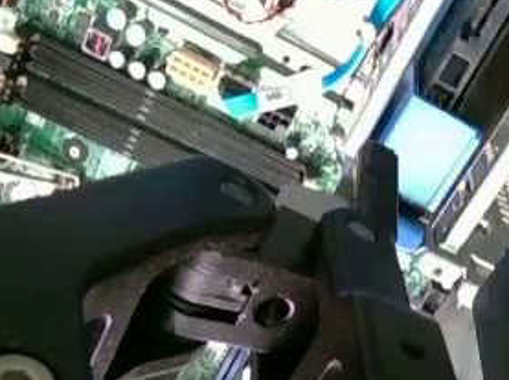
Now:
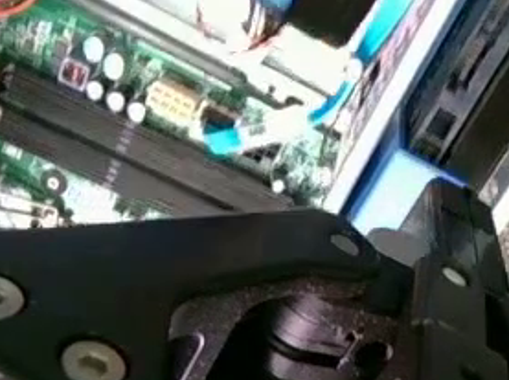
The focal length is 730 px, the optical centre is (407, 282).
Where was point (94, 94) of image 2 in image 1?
[116, 63]
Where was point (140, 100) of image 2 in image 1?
[160, 69]
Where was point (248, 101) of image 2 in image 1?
[263, 72]
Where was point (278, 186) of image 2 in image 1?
[291, 153]
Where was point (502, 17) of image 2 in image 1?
out of view
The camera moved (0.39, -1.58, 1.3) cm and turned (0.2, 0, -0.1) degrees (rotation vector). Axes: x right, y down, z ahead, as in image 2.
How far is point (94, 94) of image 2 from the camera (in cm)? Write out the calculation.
In image 1: (116, 63)
Lens distortion: small
Without the rotation = (116, 63) rotated by (-0.2, 0, 0.1) degrees = (117, 65)
Parallax in y = 65 - 94 = -29 px
Pixels from centre = 65 - 282 = -217 px
Depth = (focal length · move down - pixels from centre · move ahead) / parallax = (730 · (-1.58) - (-217) · 1.3) / (-29) = (-1153.4 - (-282.1)) / (-29) = -871.3 / (-29) = 30.0 cm
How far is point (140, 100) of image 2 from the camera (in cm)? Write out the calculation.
In image 1: (160, 69)
Lens distortion: small
Without the rotation = (160, 69) rotated by (-0.2, 0, 0.1) degrees = (161, 71)
Parallax in y = 71 - 100 = -29 px
Pixels from centre = 71 - 282 = -211 px
Depth = (focal length · move down - pixels from centre · move ahead) / parallax = (730 · (-1.58) - (-211) · 1.3) / (-29) = (-1153.4 - (-274.3)) / (-29) = -879.1 / (-29) = 30.3 cm
